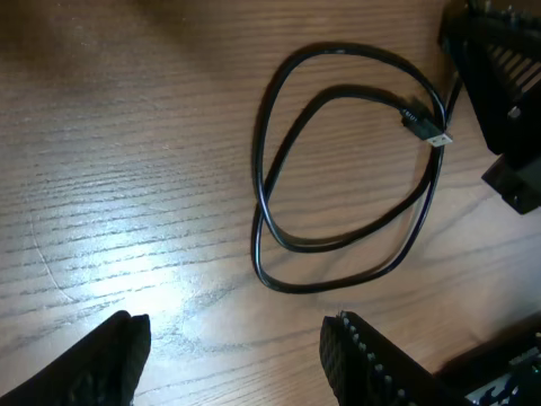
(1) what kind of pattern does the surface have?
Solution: wood grain
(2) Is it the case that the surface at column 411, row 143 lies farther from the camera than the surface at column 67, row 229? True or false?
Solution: True
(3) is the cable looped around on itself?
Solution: Yes, it's lying in a loose coil.
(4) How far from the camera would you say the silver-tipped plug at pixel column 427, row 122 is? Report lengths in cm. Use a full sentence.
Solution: From the lens, the silver-tipped plug at pixel column 427, row 122 is about 24.4 cm away.
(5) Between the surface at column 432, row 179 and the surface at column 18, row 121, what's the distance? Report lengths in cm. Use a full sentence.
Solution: The real-world distance between the surface at column 432, row 179 and the surface at column 18, row 121 is approximately 25.3 cm.
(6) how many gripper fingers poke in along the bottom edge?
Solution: two
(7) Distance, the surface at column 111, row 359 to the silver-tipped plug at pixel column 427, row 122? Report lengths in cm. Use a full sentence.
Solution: In the real scene, the surface at column 111, row 359 and the silver-tipped plug at pixel column 427, row 122 are separated by 23.2 cm, point to point.
